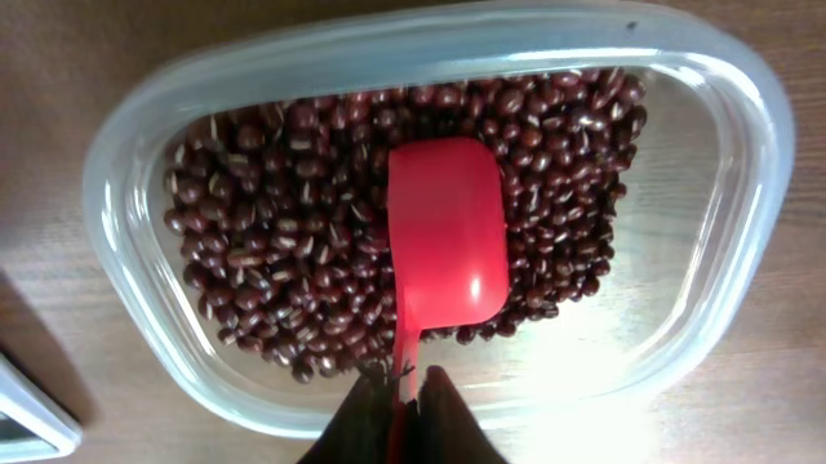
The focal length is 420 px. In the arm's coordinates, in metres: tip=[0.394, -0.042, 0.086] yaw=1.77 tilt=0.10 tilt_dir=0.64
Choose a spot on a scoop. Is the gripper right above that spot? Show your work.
Scoop: pixel (445, 217)
Going straight down, the gripper lands at: (405, 317)
Error right in the image: about 0.011 m
Error up in the image: about 0.028 m
Image right, in the arm's axes = (cos(yaw), sin(yaw)) = (cos(1.77), sin(1.77)) = (-0.198, 0.980)
Image up, in the arm's axes = (-sin(yaw), cos(yaw)) = (-0.980, -0.198)
Move = error right * image right + error up * image up = 0.011 * (-0.198, 0.980) + 0.028 * (-0.980, -0.198) = (-0.030, 0.005) m
New position = tip + move = (0.394, -0.042) + (-0.030, 0.005) = (0.364, -0.037) m
Distance to move = sqrt((-0.030)^2 + 0.005^2) = 0.030 m
Lined up (within 0.02 m)? 0.030 >= 0.02, so no
